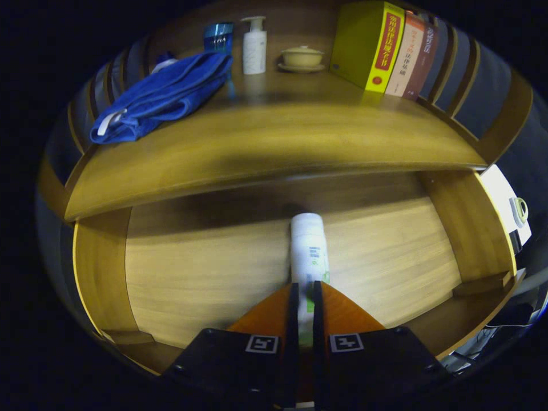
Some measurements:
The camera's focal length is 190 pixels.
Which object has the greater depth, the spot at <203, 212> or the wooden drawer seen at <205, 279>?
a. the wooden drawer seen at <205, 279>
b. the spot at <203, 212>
b

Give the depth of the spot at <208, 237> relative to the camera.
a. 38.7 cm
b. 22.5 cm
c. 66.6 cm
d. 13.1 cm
b

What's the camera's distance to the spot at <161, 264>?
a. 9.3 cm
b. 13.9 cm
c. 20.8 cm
c

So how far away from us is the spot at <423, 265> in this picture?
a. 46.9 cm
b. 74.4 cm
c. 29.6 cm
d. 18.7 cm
d

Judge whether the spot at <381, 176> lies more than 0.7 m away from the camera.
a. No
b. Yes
a

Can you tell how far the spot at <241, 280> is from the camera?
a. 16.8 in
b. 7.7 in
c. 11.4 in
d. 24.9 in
b

